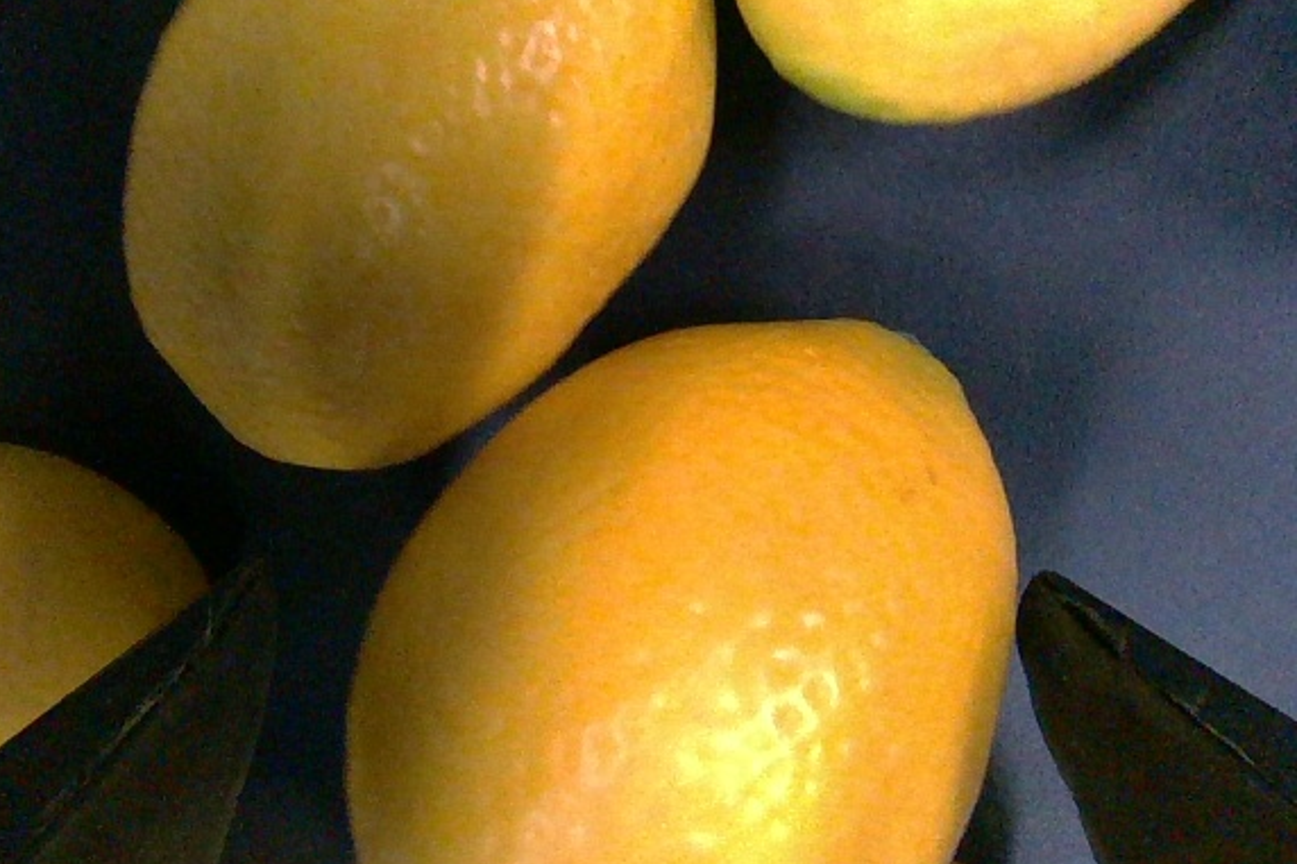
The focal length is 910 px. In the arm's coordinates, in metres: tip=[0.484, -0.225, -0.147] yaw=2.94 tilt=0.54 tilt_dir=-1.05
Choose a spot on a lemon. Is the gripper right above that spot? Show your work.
Lemon: at (685, 636)
Going straight down, the gripper lands at: (643, 599)
Offset right in the picture ≈ 0.011 m
Offset up in the picture ≈ 0.007 m (measured in the arm's xy plane; from this camera angle, the point appears below the landing spot)
Picture right, in the arm's axes = (cos(yaw), sin(yaw)) = (cos(2.94), sin(2.94)) = (-0.980, 0.200)
Picture up, in the arm's axes = (-sin(yaw), cos(yaw)) = (-0.200, -0.980)
Move = offset right * picture right + offset up * picture up = 0.011 * (-0.980, 0.200) + 0.007 * (-0.200, -0.980) = (-0.012, -0.005) m
Target = tip + move = (0.484, -0.225) + (-0.012, -0.005) = (0.472, -0.230) m
Length of the move = sqrt((-0.012)^2 + (-0.005)^2) = 0.013 m
Lined up (within 0.02 m)? 0.013 < 0.02, so yes
